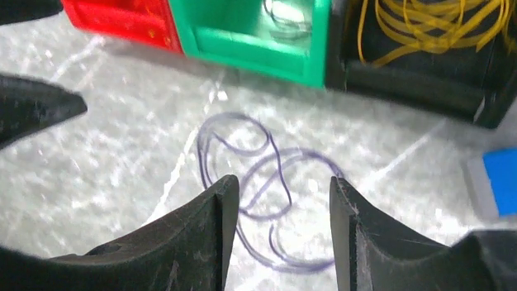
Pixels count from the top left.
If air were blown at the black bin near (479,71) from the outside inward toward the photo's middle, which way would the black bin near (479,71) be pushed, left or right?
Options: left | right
left

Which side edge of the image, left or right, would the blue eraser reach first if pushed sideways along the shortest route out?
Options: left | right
right

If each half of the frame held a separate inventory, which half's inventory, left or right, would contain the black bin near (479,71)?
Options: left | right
right

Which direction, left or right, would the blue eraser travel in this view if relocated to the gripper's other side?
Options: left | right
left

